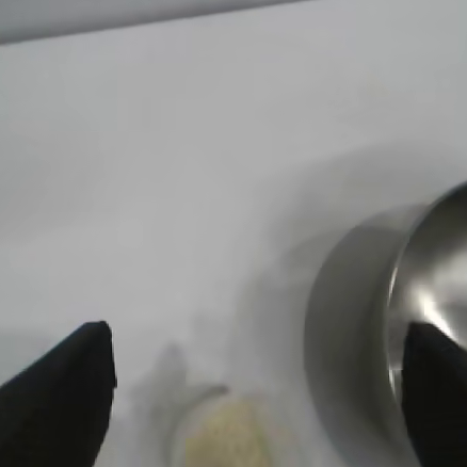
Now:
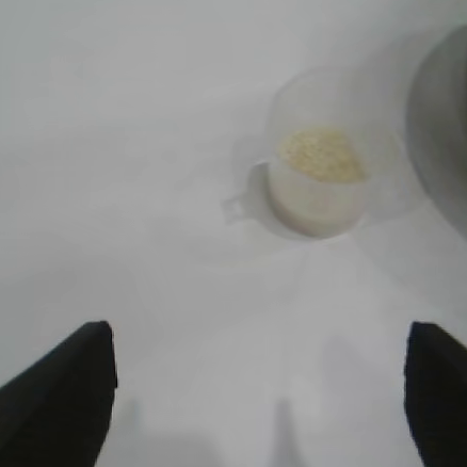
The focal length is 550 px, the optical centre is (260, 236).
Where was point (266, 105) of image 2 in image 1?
[145, 372]
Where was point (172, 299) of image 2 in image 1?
out of view
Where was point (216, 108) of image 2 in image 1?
hidden
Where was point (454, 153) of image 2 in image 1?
[339, 412]
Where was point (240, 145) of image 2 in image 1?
[117, 433]
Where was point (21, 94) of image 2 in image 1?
out of view
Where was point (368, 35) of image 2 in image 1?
[252, 266]
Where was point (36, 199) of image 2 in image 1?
out of view
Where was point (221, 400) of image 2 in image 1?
out of view
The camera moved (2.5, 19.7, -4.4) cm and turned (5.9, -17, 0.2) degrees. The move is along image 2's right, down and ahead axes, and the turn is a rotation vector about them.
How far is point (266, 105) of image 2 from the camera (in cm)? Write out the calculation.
Same point in image 1: (145, 372)
Lens distortion: small
Without the rotation = (145, 372) rotated by (-5.9, 17, -0.2) degrees = (310, 431)
Parallax in y = 431 - 105 = 326 px
Pixels from centre = 431 - 236 = 195 px
Depth = (focal length * move down - pixels from centre * move ahead) / parallax = (550 * 19.7 - 195 * (-4.4)) / 326 = (10835 - (-858)) / 326 = 11693 / 326 = 35.9 cm
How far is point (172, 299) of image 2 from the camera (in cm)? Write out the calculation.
Same point in image 1: out of view, so can't triangulate
Estimated depth ~ 30.0 cm
